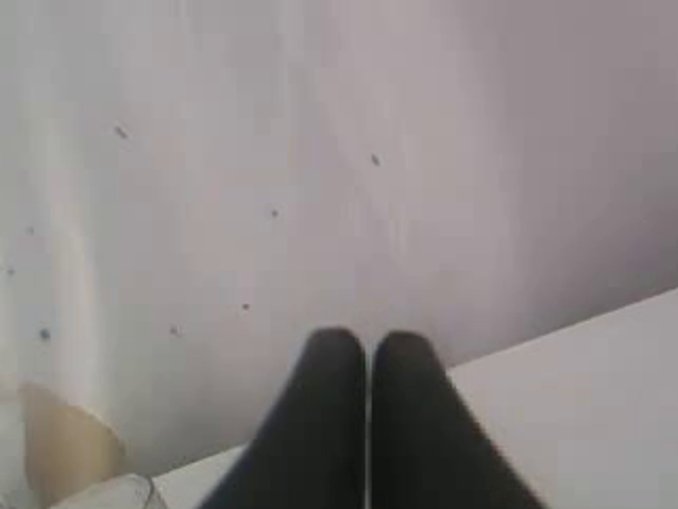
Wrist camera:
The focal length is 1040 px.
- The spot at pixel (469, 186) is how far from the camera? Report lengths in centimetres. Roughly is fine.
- Approx. 82 centimetres.
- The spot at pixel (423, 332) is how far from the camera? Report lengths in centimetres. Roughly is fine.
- Approx. 86 centimetres.
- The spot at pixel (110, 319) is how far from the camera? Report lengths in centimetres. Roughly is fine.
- Approx. 92 centimetres.
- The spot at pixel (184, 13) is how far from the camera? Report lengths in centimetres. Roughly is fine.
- Approx. 82 centimetres.
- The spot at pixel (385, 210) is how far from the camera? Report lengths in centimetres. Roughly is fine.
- Approx. 84 centimetres.
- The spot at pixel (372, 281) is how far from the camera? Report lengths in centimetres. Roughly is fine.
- Approx. 86 centimetres.
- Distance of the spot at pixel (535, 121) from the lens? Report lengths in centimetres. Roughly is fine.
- Approx. 79 centimetres.
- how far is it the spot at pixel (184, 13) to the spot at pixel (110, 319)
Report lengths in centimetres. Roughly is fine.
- Approx. 28 centimetres.
